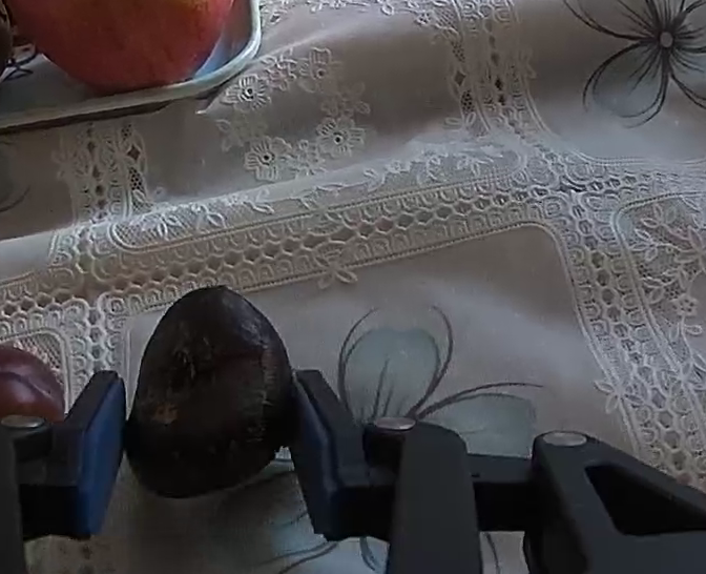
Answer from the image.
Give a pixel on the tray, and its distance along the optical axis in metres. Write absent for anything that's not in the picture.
(59, 94), 0.246 m
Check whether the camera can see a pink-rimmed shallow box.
No
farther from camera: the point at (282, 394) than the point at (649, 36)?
No
